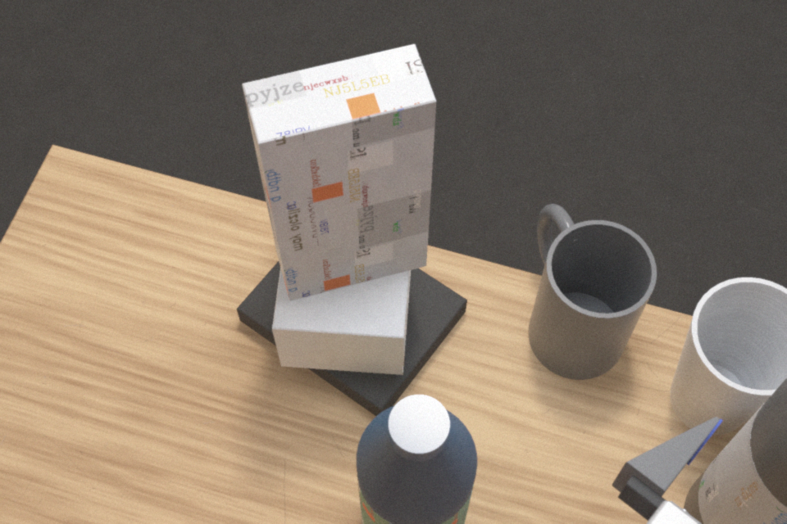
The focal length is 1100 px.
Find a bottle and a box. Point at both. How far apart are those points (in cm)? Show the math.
Bottle: pixel (416, 465), depth ≈ 55.1 cm
Box: pixel (346, 168), depth ≈ 56.9 cm
Gap across the image ≈ 15.5 cm
Depth gap = 56.9 − 55.1 = 1.8 cm
Total distance = √(gap across the image² + depth gap²) = √(15.5² + 1.8²) = 15.6 cm
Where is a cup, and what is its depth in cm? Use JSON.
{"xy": [735, 350], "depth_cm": 73.2}
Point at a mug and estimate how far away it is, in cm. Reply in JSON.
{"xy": [593, 283], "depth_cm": 76.3}
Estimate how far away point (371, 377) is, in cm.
73.2
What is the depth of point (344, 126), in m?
0.535
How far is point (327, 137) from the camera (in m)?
0.540
